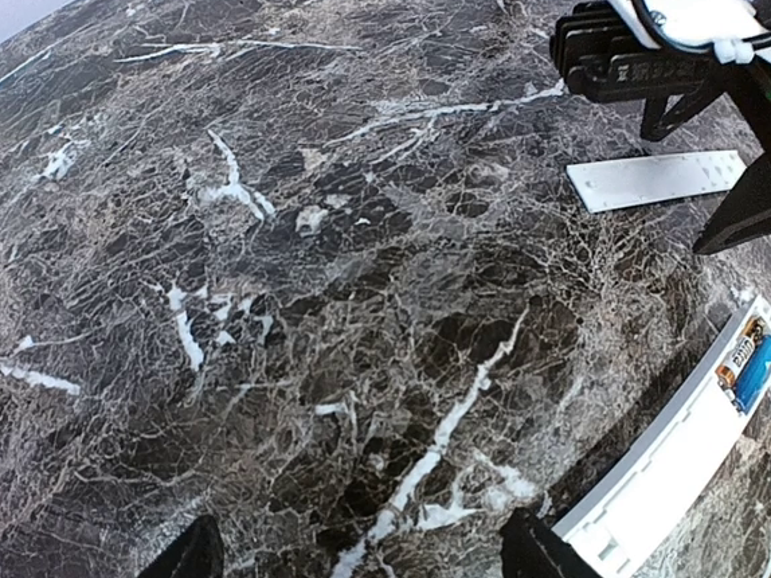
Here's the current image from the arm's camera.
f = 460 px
If I poke the blue battery @ (746, 393) on its left side, will it slide toward the centre of the photo?
no
Trimming one side off the image so that the blue battery @ (746, 393) stays in, which side goes, the left or right?
left
